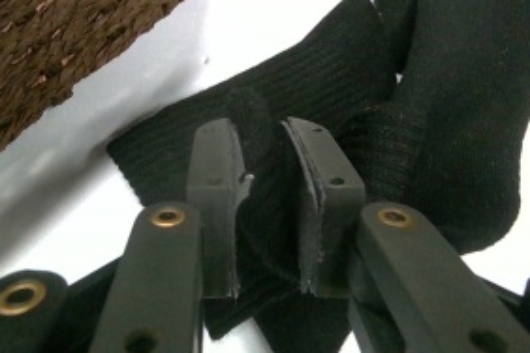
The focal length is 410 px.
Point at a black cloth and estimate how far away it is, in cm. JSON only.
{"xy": [429, 132], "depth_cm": 11.5}
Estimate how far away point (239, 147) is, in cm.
9.7
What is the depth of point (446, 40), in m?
0.131
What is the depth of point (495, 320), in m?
0.048
